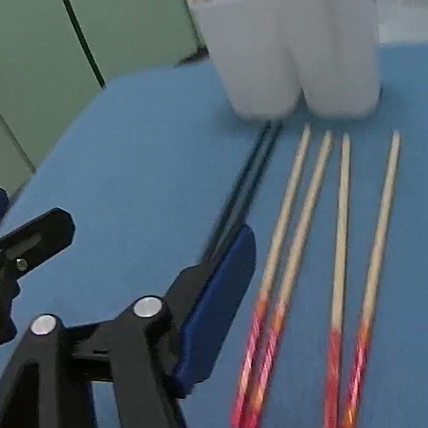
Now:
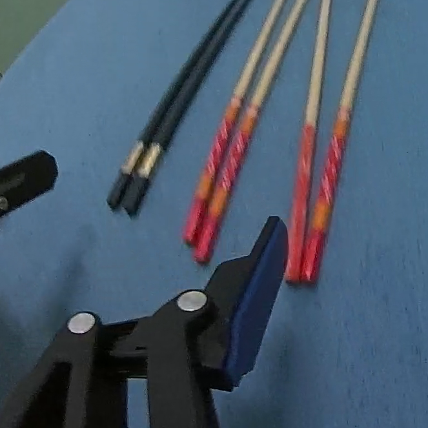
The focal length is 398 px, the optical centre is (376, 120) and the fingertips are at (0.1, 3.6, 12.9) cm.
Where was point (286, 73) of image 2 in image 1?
[310, 260]
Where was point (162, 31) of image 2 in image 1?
[181, 183]
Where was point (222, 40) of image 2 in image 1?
[244, 209]
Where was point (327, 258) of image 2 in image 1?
out of view
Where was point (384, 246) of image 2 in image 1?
out of view
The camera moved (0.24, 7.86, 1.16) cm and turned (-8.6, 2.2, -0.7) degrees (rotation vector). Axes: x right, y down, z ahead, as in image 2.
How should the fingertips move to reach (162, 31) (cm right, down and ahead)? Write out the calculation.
In image 1: (181, 183)
Lens distortion: too large to triangulate
Depth ~ 28.8 cm
Right of the camera ~ -17.7 cm
Down from the camera ~ -7.3 cm
From the fingertips = (right, down, depth) - fingertips = (-17.7, -7.3, 28.8) - (0.1, 3.6, 12.9) = (-17.8, -10.9, 15.9) cm
If I closed now, would that point be between the fingertips? no
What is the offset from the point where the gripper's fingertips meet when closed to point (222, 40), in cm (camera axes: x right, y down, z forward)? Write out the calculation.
In image 1: (244, 209)
Lens distortion: too large to triangulate
Depth ~ 26.2 cm
Right of the camera ~ -10.9 cm
Down from the camera ~ -5.6 cm
From the fingertips = (right, down, depth) - fingertips = (-10.9, -5.6, 26.2) - (0.1, 3.6, 12.9) = (-11.0, -9.2, 13.3) cm
If I closed now, would that point be between the fingertips? no
